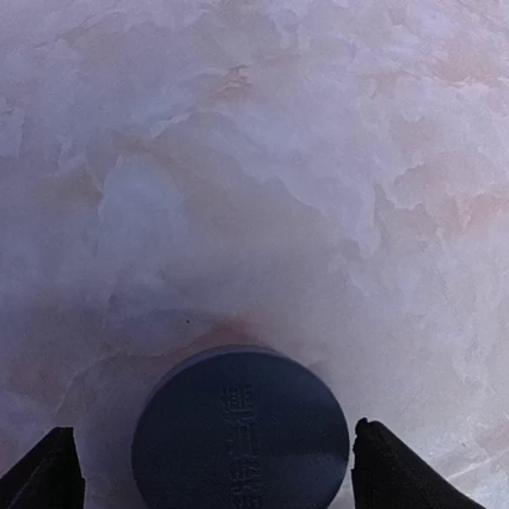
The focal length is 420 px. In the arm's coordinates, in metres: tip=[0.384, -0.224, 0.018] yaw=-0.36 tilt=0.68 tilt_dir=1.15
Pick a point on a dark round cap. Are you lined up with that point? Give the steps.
Dark round cap: at (240, 437)
Spot straight below the gripper: (216, 448)
Error right in the picture ~ 0.005 m
Error up in the picture ~ 0.005 m
Picture right, in the arm's axes = (cos(yaw), sin(yaw)) = (cos(-0.36), sin(-0.36)) = (0.936, -0.352)
Picture up, in the arm's axes = (-sin(yaw), cos(yaw)) = (0.352, 0.936)
Move = error right * picture right + error up * picture up = 0.005 * (0.936, -0.352) + 0.005 * (0.352, 0.936) = (0.006, 0.003) m
Goal = tip + move = (0.384, -0.224) + (0.006, 0.003) = (0.390, -0.221) m
Length of the move = sqrt(0.006**2 + 0.003**2) = 0.007 m
Lined up (within 0.02 m)? 0.007 < 0.02, so yes
